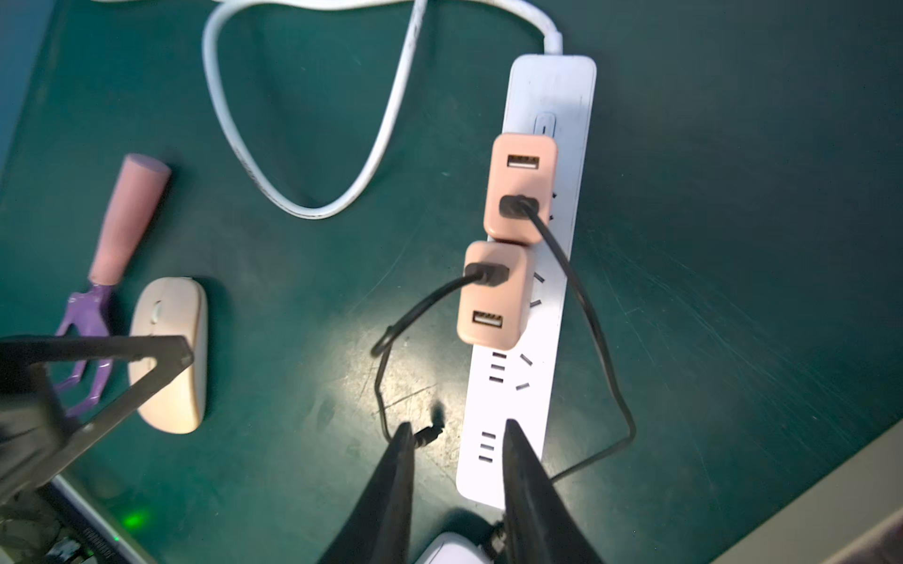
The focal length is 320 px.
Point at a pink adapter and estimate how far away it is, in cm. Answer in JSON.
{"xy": [519, 183], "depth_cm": 12.7}
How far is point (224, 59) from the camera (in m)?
0.243
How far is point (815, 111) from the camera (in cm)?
16.7
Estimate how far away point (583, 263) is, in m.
0.191
